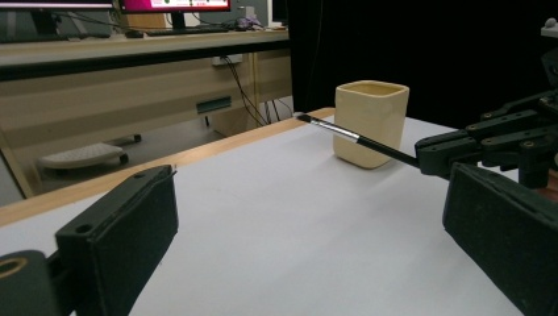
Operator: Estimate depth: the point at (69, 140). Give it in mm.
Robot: 1212 mm
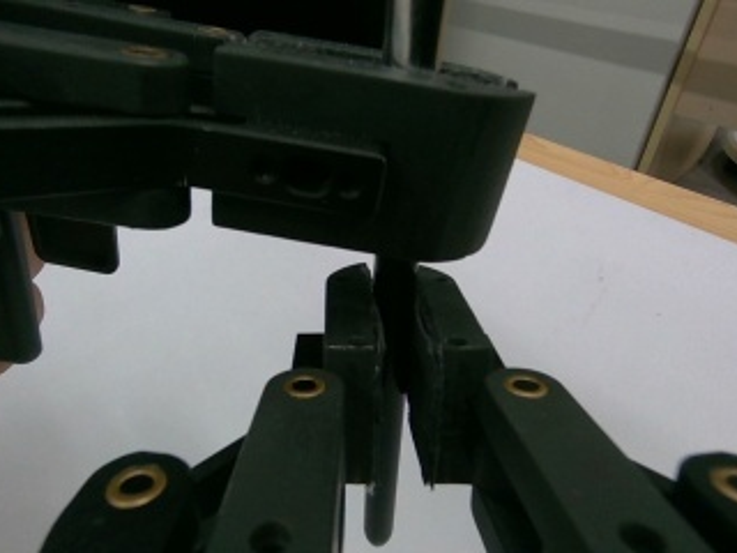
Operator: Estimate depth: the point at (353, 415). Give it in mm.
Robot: 80 mm
